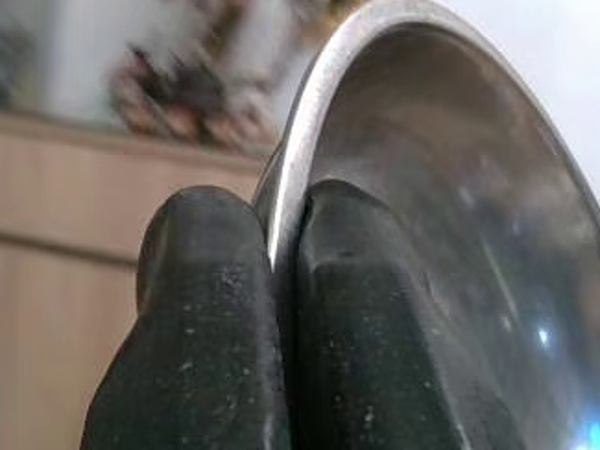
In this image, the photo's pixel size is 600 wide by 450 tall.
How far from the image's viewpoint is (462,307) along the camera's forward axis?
0.21m

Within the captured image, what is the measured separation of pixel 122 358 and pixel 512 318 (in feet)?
0.59

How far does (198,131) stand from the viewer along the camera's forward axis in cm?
100.4

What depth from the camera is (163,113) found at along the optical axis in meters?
1.01

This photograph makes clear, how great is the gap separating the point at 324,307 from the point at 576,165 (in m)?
0.18

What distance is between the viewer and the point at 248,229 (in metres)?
0.08

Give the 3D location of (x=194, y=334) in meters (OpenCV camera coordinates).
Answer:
(-0.009, 0.009, 0.064)

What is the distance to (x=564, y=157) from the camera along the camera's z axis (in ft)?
0.74

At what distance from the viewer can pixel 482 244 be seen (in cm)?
22.2

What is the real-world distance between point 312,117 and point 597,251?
0.16m

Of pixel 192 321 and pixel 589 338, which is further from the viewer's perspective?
pixel 589 338

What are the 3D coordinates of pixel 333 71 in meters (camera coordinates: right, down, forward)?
(0.005, -0.023, 0.110)

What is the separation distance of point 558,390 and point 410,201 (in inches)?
3.19

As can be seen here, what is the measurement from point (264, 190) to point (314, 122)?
1.2cm

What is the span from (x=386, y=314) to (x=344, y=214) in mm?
23

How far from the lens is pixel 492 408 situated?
0.07 m

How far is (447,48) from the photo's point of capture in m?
0.18

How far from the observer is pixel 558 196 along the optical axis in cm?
23.0

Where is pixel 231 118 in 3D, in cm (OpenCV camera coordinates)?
(-9.5, -14.7, 102.2)
